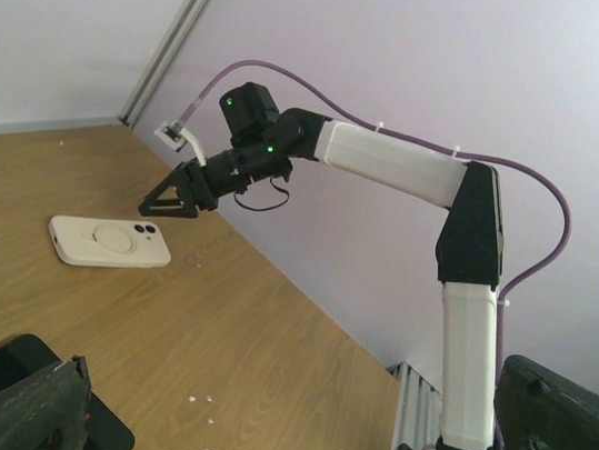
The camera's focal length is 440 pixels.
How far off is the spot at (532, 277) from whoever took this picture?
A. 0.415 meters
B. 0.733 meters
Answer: B. 0.733 meters
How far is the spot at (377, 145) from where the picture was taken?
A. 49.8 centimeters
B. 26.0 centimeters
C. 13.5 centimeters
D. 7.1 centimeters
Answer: A. 49.8 centimeters
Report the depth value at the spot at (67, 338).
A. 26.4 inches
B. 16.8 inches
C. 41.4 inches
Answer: B. 16.8 inches
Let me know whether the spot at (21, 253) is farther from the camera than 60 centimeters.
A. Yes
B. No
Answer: B. No
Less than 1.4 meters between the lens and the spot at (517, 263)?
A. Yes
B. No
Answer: A. Yes
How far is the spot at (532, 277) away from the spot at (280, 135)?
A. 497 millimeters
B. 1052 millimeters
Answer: A. 497 millimeters
